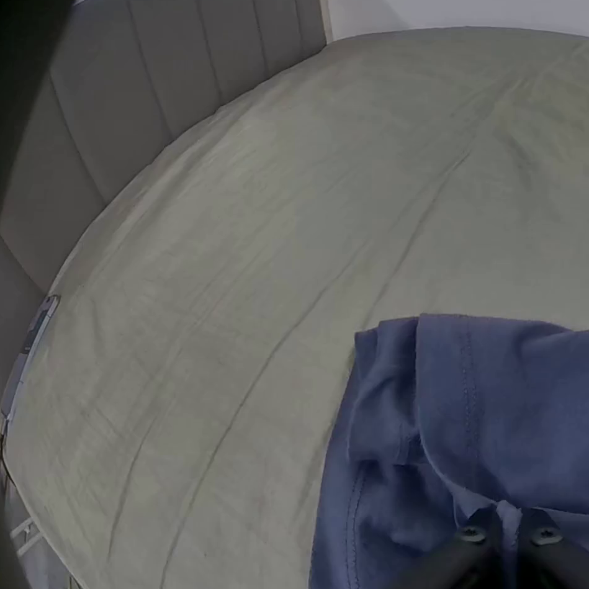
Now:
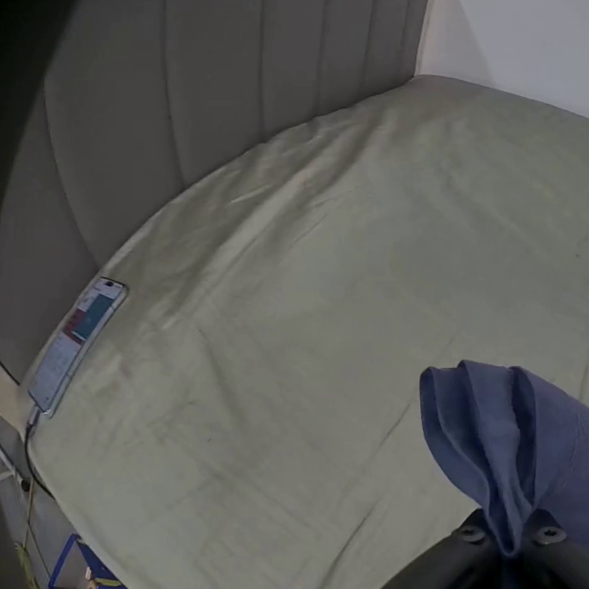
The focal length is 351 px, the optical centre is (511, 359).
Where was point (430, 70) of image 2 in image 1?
[342, 34]
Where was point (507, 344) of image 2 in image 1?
[336, 211]
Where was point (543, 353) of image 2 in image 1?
[379, 207]
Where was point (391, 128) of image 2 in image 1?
[285, 88]
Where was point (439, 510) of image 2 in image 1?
[220, 401]
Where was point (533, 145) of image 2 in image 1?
[432, 56]
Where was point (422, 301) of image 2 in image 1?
[260, 203]
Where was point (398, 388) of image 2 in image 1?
[215, 286]
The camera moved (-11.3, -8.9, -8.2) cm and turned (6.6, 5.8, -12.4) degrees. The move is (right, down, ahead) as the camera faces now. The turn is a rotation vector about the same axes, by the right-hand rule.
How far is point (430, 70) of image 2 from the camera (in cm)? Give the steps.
In image 1: (342, 34)
Lens distortion: too large to triangulate
Depth by eye ≈ 80.1 cm
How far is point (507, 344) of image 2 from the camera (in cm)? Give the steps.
In image 1: (336, 211)
Lens distortion: too large to triangulate
Depth by eye ≈ 28.6 cm
